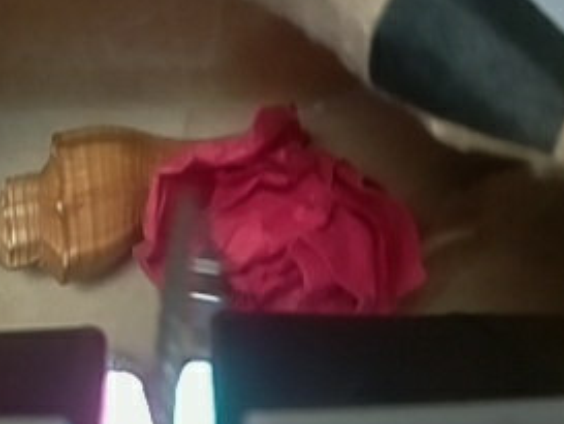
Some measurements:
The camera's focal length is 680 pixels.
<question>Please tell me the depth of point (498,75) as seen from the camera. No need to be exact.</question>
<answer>6 centimeters from the camera.</answer>
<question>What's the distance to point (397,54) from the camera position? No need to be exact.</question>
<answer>Somewhere near 7 centimeters.</answer>
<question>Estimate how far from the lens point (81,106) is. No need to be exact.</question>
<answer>That's 17 centimeters.</answer>
